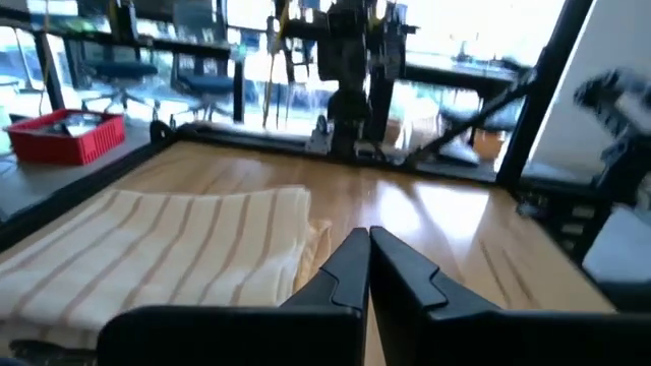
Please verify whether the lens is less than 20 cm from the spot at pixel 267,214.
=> nope
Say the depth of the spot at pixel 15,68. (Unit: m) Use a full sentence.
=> The estimated depth of the spot at pixel 15,68 from the camera is 3.18 m.
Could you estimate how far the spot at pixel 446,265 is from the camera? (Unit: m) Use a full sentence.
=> The range from the camera to the spot at pixel 446,265 is 0.46 m.
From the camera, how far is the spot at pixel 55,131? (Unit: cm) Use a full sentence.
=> From the lens, the spot at pixel 55,131 is about 210 cm away.
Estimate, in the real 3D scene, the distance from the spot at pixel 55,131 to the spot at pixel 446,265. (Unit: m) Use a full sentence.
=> The spot at pixel 55,131 and the spot at pixel 446,265 sit about 2.57 m from each other.
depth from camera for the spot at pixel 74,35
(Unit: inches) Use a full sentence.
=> The camera sees the spot at pixel 74,35 at a depth of 74 in.
